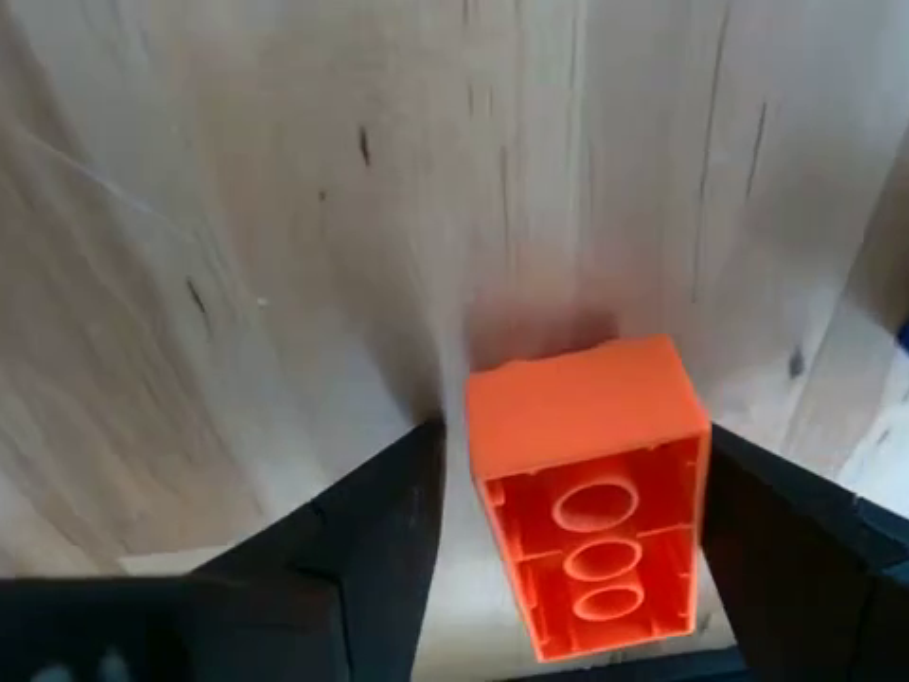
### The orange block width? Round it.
around 0.03 m

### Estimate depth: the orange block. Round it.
around 0.08 m

